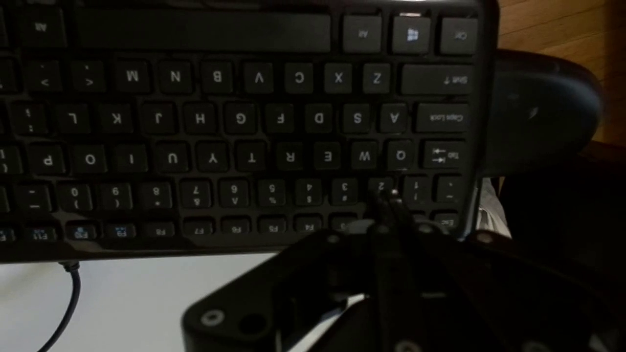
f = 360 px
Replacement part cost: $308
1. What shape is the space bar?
It is a long, narrow rectangle.
2. Need depth of the point at pixel (538, 113) from the camera.
10.8 inches.
3. Camera distance of the keyboard at pixel (214, 158)?
7.0 inches.
4. The point at (371, 92): less than 11 inches from camera?
Yes.
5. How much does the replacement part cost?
The replacement part costs $308.
6. Camera distance of the point at (346, 200)?
7.5 inches.
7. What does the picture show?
A black keyboard seen upside down, with a dark robotic gripper reaching over its number row and a rounded black object beside it.
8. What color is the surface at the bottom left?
White or pale grey
